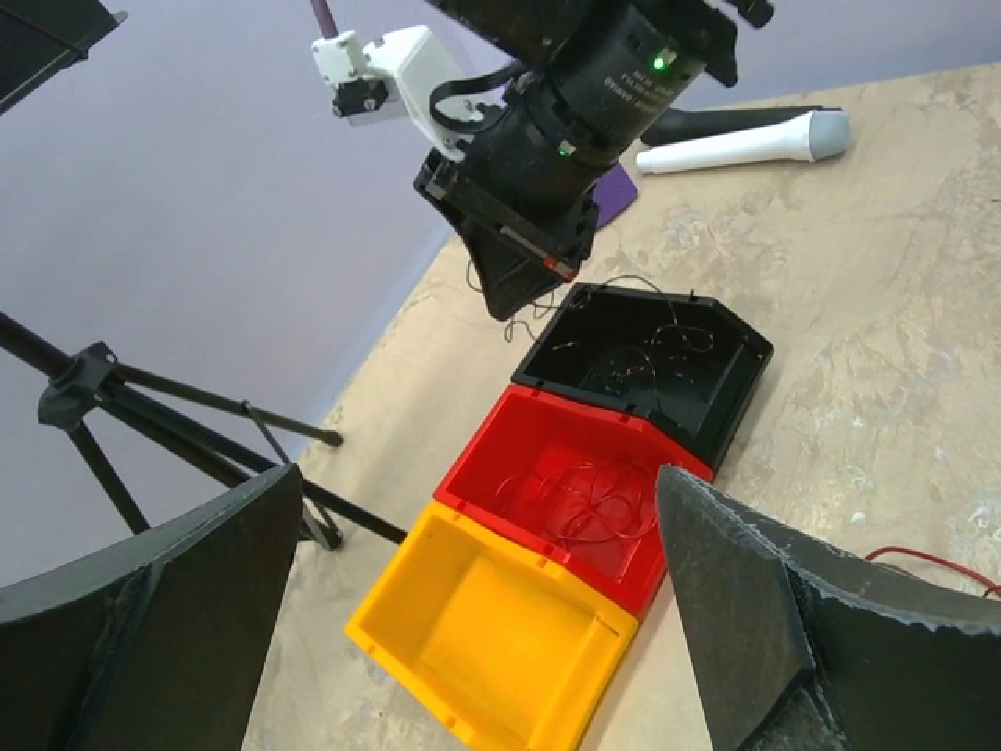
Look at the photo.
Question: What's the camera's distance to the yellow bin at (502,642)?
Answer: Approx. 475 millimeters

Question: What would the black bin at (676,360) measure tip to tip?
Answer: Approx. 183 millimeters

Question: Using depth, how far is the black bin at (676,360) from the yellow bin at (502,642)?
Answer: Approx. 284 millimeters

